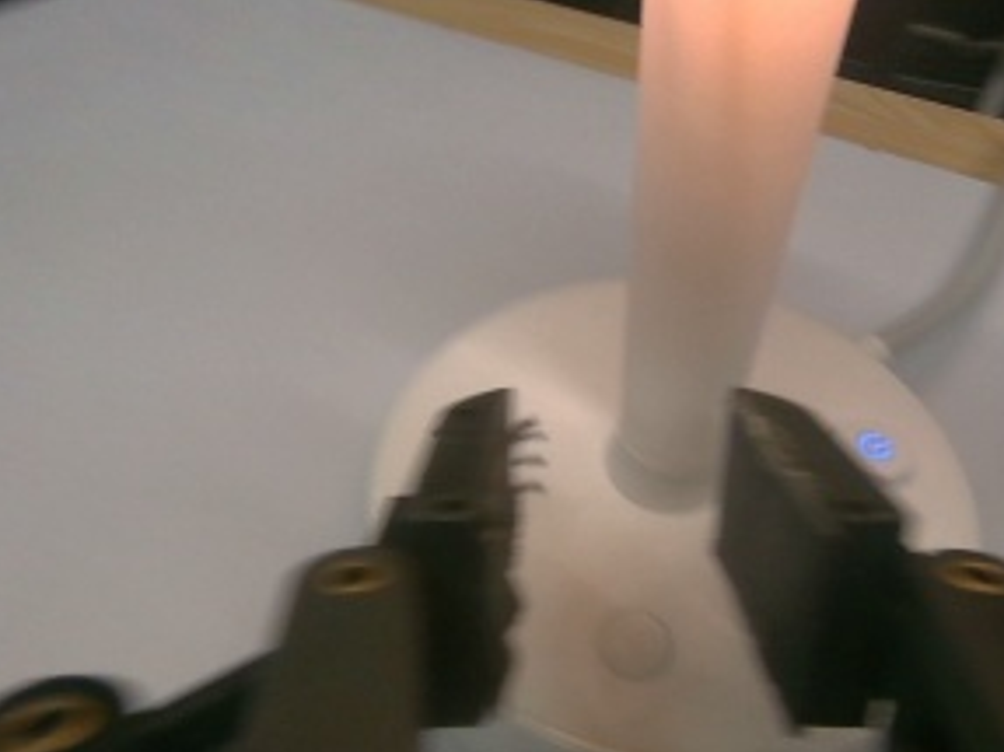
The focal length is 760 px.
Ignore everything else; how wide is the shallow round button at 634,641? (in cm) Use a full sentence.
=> In reality, the shallow round button at 634,641 is 1.2 centimeters wide.
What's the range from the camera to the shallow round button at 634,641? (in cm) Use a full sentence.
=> Relative to the camera, the shallow round button at 634,641 sits at a depth of 12.2 centimeters.
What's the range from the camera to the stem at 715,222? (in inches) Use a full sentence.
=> The estimated depth of the stem at 715,222 from the camera is 3.8 inches.
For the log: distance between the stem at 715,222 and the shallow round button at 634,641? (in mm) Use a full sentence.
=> The distance from the stem at 715,222 to the shallow round button at 634,641 is 66 millimeters.
